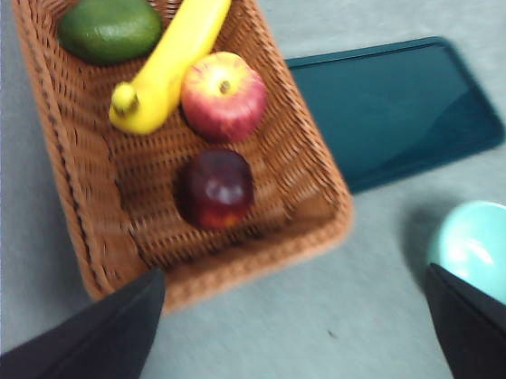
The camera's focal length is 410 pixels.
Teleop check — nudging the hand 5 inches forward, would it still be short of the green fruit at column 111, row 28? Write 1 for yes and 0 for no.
1
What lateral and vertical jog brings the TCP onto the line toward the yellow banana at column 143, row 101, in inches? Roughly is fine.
Move 4 inches left and 1 inch up.
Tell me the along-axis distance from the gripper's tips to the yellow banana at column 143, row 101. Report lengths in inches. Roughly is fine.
Close to 8 inches.
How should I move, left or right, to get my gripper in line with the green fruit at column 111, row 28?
Pretty sure it's left.
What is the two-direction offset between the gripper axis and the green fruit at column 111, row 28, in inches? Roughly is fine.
Move 6 inches left and 3 inches up.
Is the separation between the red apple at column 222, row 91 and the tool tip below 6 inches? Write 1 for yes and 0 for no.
0
